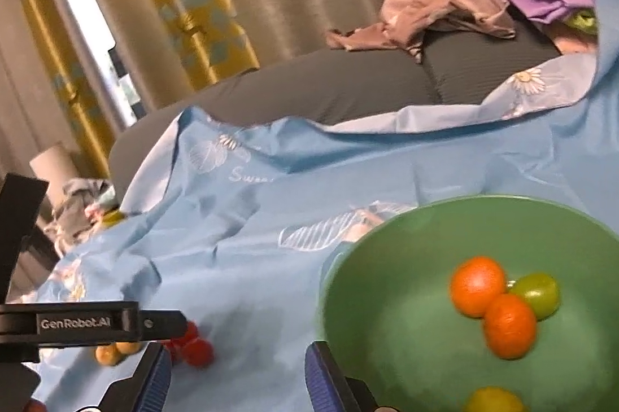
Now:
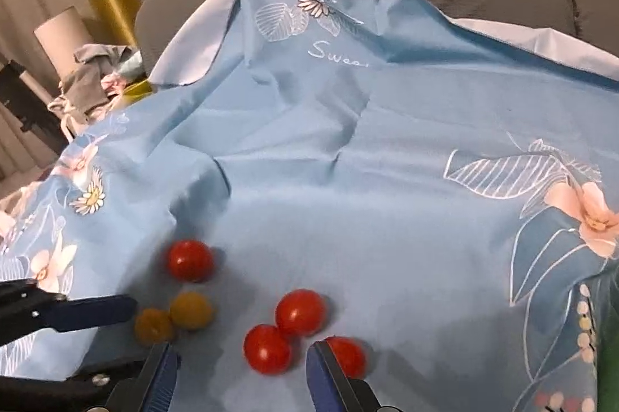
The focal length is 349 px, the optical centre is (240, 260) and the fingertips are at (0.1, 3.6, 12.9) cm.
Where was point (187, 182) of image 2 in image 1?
[132, 274]
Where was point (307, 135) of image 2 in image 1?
[206, 238]
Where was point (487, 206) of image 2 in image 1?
[308, 258]
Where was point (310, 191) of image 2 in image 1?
[204, 272]
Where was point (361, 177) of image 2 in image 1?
[231, 258]
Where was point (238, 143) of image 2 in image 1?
[169, 249]
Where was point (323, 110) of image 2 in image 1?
[217, 220]
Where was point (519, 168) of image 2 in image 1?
[330, 225]
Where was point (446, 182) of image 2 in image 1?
[281, 248]
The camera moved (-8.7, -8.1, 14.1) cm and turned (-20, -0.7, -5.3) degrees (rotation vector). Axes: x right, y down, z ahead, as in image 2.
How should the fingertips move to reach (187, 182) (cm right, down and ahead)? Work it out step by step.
In image 1: (132, 274)
Lens distortion: too large to triangulate
Depth by eye ~ 27.6 cm
Right of the camera ~ -4.3 cm
Down from the camera ~ -6.4 cm
Offset = (right, down, depth) - fingertips = (-4.3, -6.4, 27.6) - (0.1, 3.6, 12.9) = (-4.4, -10.0, 14.7) cm
Between the fingers? no
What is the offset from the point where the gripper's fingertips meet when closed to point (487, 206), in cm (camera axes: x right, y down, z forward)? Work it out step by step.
In image 1: (308, 258)
Lens distortion: too large to triangulate
Depth by eye ~ 19.2 cm
Right of the camera ~ 16.8 cm
Down from the camera ~ -3.6 cm
Offset = (right, down, depth) - fingertips = (16.8, -3.6, 19.2) - (0.1, 3.6, 12.9) = (16.7, -7.2, 6.3) cm
Between the fingers? no
